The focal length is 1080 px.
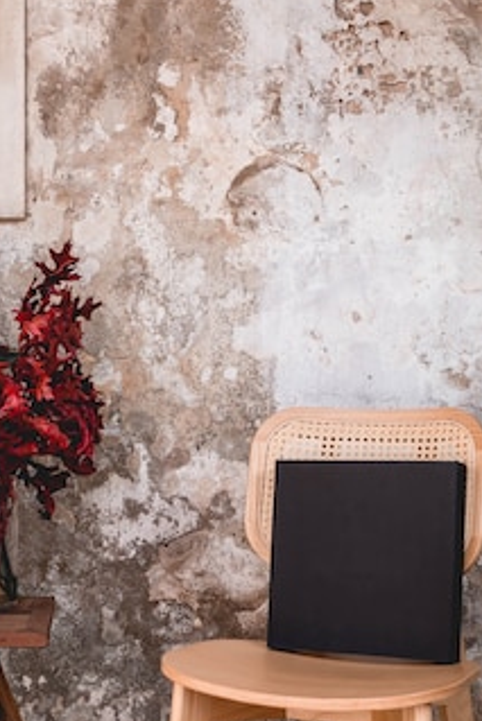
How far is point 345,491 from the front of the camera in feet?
7.21

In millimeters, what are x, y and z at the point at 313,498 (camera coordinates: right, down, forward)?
(148, 284, 2223)

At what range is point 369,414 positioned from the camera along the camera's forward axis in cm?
238

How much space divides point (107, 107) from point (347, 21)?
62 cm

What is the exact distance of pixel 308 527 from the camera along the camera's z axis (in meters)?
2.21

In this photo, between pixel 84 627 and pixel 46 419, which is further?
pixel 84 627

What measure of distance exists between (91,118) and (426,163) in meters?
0.82

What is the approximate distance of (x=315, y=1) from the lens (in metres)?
2.72

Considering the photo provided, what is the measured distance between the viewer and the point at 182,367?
2.62 metres

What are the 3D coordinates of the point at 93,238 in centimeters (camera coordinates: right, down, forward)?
(-36, -30, 262)

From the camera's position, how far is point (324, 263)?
2671 mm

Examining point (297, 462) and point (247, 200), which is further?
point (247, 200)

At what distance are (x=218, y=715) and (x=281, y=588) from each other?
36cm

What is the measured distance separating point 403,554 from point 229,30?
4.45ft

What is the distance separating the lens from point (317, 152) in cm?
269

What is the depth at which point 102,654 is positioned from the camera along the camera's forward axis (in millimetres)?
2539

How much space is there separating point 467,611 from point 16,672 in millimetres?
1093

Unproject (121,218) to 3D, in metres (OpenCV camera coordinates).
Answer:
(-0.29, -0.34, 2.63)

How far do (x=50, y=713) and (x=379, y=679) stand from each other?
977 mm

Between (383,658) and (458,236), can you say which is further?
(458,236)

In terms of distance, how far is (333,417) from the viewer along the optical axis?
2394 mm
